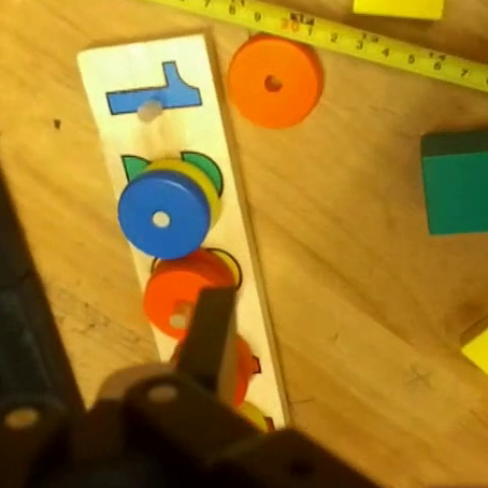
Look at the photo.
[request] If the image were rotated 180 degrees in its own plane, which side of the orange disc at column 277, row 69 would the blue disc at column 162, row 203 be on, left or right?
[reply] Right.
[request] If the robot shifts sideways to the camera's right, does it go toward or away from the blue disc at column 162, row 203?
[reply] Away from.
[request] If the picture were flipped upside down, would the blue disc at column 162, row 203 be above the orange disc at column 277, row 69?
[reply] Yes.
